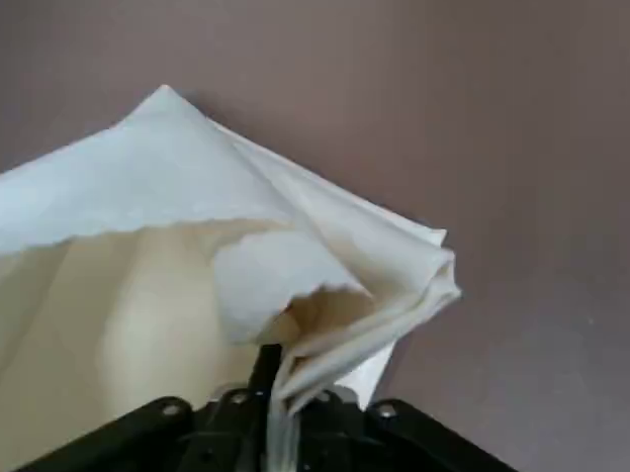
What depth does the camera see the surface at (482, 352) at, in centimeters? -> 22.5 centimeters
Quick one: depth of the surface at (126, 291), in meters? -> 0.207 meters
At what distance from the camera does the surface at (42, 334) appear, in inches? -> 7.9 inches
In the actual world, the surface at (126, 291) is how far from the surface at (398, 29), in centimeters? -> 21.6 centimeters
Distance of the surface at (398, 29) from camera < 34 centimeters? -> yes
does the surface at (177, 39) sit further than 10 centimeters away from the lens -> yes
